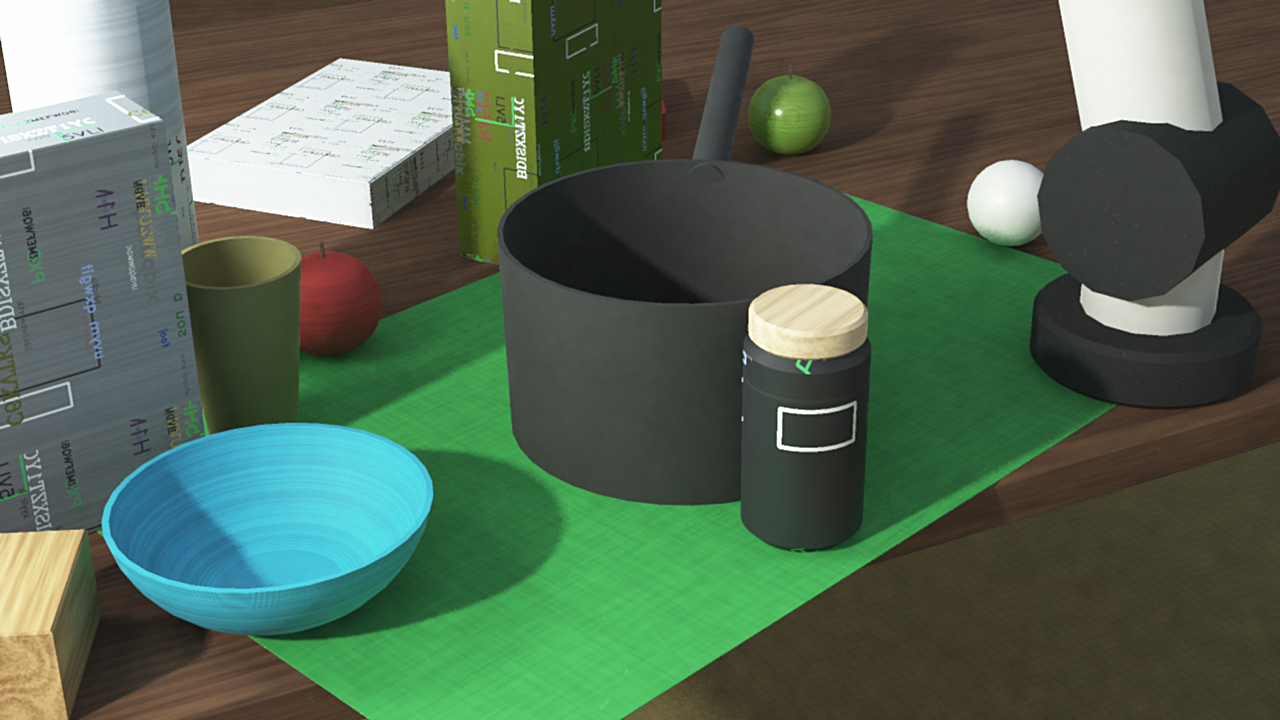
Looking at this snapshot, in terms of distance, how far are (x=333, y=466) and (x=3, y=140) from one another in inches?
8.77

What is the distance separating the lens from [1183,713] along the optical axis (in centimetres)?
184.8

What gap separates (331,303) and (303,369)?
0.05 metres

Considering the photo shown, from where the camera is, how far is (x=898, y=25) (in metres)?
1.73

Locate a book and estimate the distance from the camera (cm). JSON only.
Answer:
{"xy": [333, 146], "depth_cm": 136.4}

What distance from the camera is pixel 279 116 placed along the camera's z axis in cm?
142.2

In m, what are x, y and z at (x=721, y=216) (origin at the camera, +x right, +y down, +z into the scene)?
(0.048, -0.084, 1.118)

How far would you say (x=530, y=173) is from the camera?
1.21m

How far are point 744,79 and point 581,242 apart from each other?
0.17 m

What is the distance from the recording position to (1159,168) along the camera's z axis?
1.01 meters

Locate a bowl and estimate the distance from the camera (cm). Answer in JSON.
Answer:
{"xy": [269, 525], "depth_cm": 95.5}

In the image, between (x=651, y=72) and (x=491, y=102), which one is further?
(x=651, y=72)

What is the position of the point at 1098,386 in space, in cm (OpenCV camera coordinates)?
(25.8, 1.5, 107.6)

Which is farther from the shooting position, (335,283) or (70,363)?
(335,283)

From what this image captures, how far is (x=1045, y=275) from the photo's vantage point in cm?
123.6

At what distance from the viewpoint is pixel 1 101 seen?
5.128 ft

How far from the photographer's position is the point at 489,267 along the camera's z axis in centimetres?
125.7

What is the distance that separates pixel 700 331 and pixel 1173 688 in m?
1.12
